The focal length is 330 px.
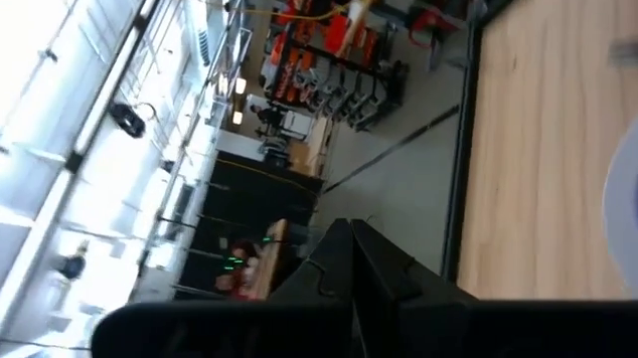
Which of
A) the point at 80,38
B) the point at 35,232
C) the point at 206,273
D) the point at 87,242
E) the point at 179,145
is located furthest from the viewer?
the point at 179,145

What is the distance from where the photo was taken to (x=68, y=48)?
9.957ft

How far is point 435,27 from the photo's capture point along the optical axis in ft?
8.870

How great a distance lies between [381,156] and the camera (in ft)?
10.971

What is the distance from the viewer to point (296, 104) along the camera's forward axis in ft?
12.055

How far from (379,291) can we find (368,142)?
386.0 centimetres

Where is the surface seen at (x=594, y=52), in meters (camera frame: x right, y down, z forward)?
(0.324, -0.149, 0.379)

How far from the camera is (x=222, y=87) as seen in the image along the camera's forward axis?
478.4cm

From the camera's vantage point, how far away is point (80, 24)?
10.168 feet

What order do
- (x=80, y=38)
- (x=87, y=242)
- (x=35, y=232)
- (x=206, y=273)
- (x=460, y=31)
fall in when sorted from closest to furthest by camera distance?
(x=35, y=232), (x=460, y=31), (x=80, y=38), (x=87, y=242), (x=206, y=273)

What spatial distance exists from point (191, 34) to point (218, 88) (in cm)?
85.5

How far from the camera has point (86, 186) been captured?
11.201 ft

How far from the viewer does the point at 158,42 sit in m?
4.185

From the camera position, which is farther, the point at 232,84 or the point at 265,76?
the point at 232,84

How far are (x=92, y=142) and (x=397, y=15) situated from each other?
2.603 metres

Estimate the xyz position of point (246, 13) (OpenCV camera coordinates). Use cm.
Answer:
(-112.6, -255.6, 502.8)

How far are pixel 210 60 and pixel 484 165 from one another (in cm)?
494.1

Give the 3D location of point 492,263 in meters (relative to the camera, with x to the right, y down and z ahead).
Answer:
(0.230, 0.113, 0.428)

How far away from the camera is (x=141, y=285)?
407.5 cm

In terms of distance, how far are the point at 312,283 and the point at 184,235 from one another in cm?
462.9

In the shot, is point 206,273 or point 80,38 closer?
point 80,38

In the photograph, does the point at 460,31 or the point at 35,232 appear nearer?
the point at 35,232

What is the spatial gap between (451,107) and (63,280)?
13.363 feet
